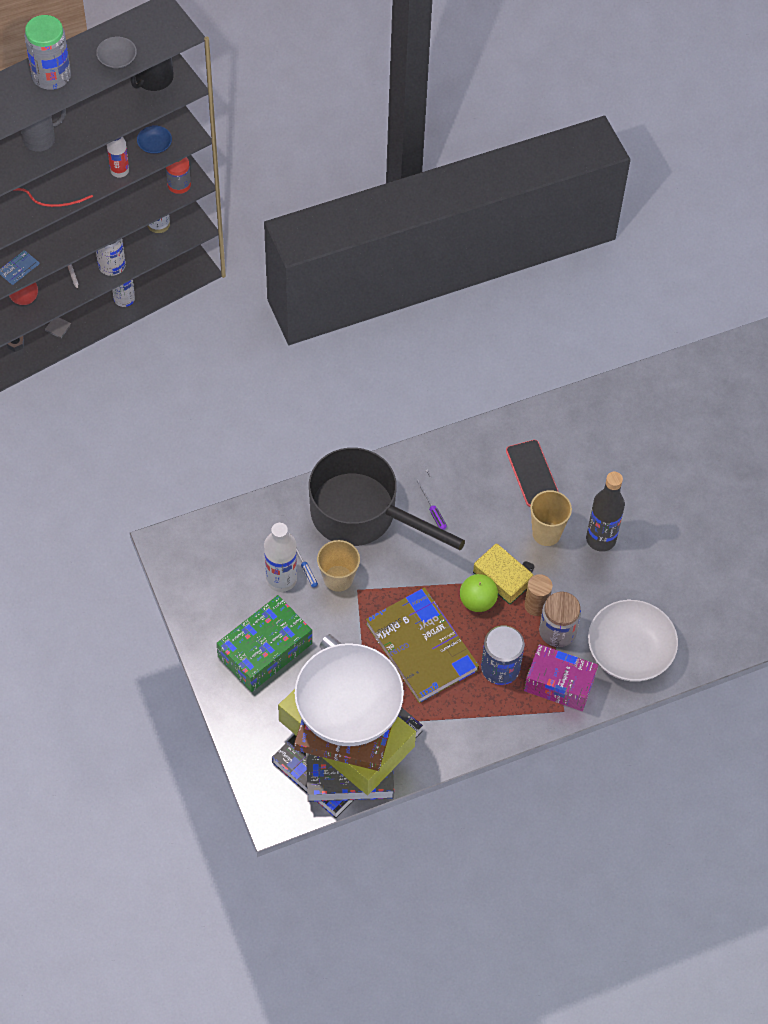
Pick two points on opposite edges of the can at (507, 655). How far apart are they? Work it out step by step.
Actual size: about 7.0 cm
Edges: (483, 652), (521, 657)
Size in pixels = sqrt((521 - 483)^2 + (657 - 652)^2) = 38 px
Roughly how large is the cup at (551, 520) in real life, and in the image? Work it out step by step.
Actual size: about 10.8 cm
Edges: (551, 490), (551, 545)
Size in pixels = 545 - 490 = 55 px
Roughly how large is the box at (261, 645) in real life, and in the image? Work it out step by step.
Actual size: about 16.1 cm
Edges: (231, 670), (298, 616)
Size in pixels = sqrt((298 - 231)^2 + (670 - 616)^2) = 86 px
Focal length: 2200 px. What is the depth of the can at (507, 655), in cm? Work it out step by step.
Depth = focal length * actual size / size in pixels = 2200 * 7.0 / 38 = 405.3 cm
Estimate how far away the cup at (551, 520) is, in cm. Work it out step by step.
Depth = focal length * actual size / size in pixels = 2200 * 10.8 / 55 = 432.0 cm
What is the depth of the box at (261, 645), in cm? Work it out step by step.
Depth = focal length * actual size / size in pixels = 2200 * 16.1 / 86 = 411.9 cm
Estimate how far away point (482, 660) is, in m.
4.107
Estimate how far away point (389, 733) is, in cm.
392.3
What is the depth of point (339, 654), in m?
3.912
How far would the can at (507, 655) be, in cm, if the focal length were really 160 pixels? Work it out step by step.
Depth = focal length * actual size / size in pixels = 160 * 7.0 / 38 = 29.5 cm
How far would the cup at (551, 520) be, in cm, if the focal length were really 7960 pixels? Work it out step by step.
Depth = focal length * actual size / size in pixels = 7960 * 10.8 / 55 = 1563.1 cm
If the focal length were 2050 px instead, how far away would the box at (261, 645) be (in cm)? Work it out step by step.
Depth = focal length * actual size / size in pixels = 2050 * 16.1 / 86 = 383.8 cm
